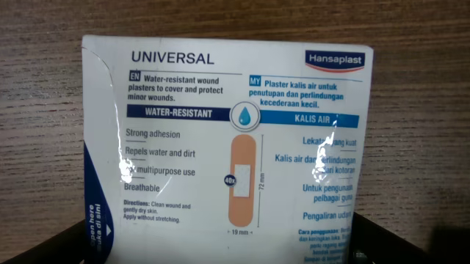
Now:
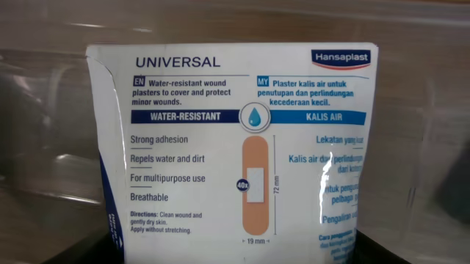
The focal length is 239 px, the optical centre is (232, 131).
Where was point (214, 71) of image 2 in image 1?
moved
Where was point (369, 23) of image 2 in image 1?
out of view
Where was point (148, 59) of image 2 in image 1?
moved
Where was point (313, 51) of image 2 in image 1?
moved
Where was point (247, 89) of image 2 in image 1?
moved
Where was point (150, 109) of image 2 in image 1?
moved
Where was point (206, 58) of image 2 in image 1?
moved
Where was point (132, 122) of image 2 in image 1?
moved
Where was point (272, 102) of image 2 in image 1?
moved
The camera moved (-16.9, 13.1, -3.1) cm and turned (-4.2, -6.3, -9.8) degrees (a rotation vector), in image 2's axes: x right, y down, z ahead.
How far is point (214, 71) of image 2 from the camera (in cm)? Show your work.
Match in image 1: it moved, so can't triangulate
Depth by eye ≈ 6.5 cm
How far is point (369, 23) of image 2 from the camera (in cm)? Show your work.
Match in image 1: out of view, so can't triangulate
Depth by eye ≈ 15.0 cm
